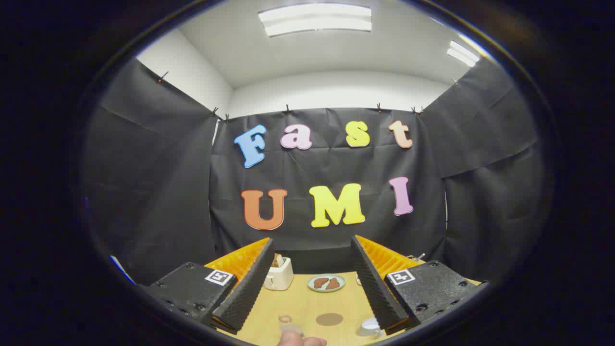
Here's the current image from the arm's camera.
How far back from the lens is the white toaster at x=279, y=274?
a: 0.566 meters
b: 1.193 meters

a

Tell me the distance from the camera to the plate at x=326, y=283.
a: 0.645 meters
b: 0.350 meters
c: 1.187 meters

a

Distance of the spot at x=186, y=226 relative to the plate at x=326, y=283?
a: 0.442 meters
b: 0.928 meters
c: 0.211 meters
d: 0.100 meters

b

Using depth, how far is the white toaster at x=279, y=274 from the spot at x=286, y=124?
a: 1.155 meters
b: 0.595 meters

a

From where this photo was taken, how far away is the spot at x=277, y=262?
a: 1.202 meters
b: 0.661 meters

b

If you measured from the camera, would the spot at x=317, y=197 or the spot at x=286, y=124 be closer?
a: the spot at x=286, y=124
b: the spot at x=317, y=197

b

